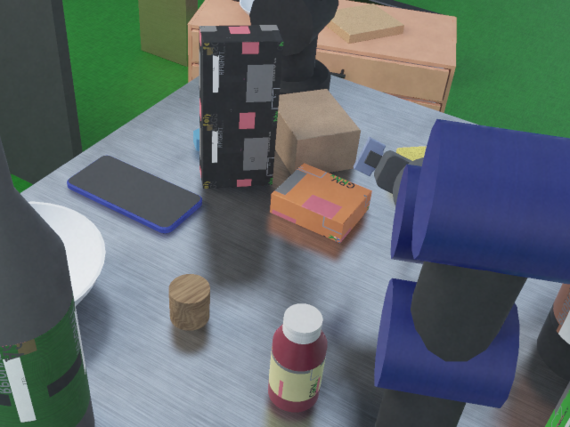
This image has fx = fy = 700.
Prompt: The cylinder at x=189, y=302 nearer to the lens than the box at x=315, y=132? (Y/N)
Response: Y.

Prompt: How far into the scene is point x=88, y=347, counting from the camera?
Response: Looks like 61 centimeters.

Prompt: Camera distance of point x=225, y=289?
Response: 68 centimeters or so.

Prompt: Distance from camera to point x=560, y=169: does it exceed 20 centimeters? (Y/N)
Response: Y.

Prompt: the depth at point x=33, y=367?
Response: Maybe 44 centimeters.

Prompt: Which one's further back, point x=113, y=340 or point x=1, y=389?
Response: Point x=113, y=340 is deeper.

